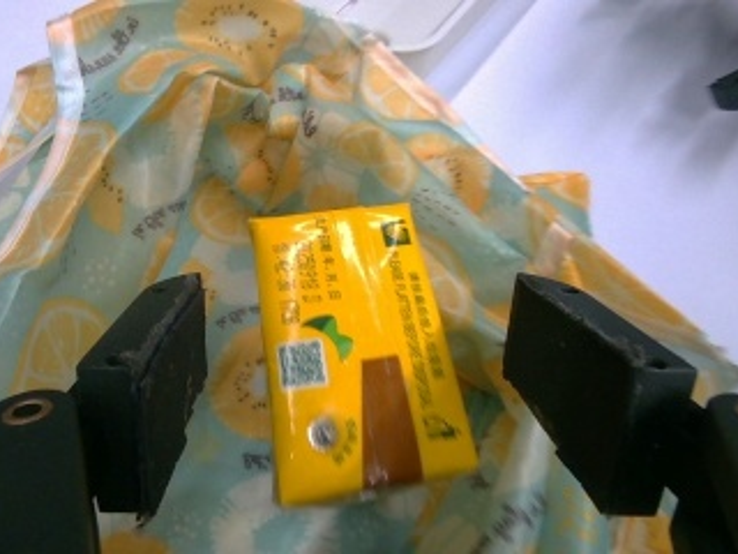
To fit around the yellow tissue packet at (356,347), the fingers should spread 45 millimetres.
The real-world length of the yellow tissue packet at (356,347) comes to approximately 69 millimetres.
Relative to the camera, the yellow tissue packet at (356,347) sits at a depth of 123 millimetres.
